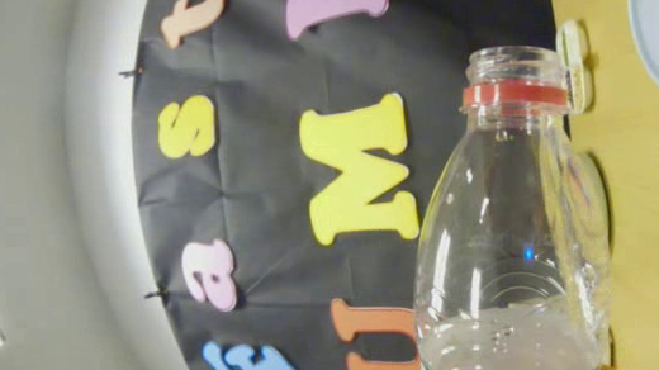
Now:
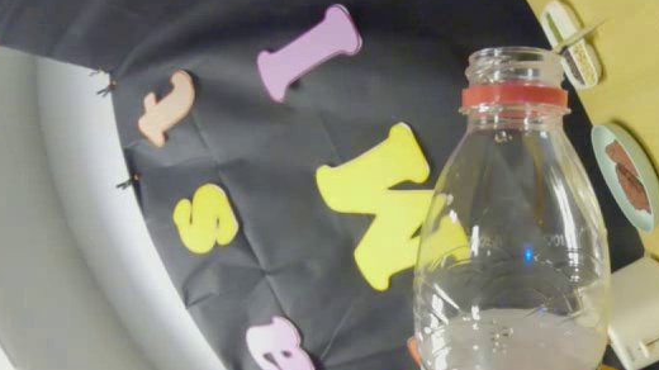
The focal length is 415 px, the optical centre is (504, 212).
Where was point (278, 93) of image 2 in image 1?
[295, 31]
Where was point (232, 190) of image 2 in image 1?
[221, 108]
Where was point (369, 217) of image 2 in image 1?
[336, 172]
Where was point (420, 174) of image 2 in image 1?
[397, 145]
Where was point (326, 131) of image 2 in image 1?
[325, 79]
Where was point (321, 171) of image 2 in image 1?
[307, 115]
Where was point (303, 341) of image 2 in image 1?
[234, 271]
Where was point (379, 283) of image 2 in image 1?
[324, 237]
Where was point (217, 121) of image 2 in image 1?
[232, 40]
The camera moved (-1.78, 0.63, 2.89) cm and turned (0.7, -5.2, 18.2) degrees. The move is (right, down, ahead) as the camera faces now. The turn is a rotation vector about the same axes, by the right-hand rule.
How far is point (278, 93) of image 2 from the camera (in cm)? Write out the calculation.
Same point in image 1: (295, 31)
Lens distortion: too large to triangulate
Estimated depth ≈ 89.0 cm
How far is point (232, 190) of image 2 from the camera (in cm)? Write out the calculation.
Same point in image 1: (221, 108)
Lens distortion: too large to triangulate
Estimated depth ≈ 95.4 cm
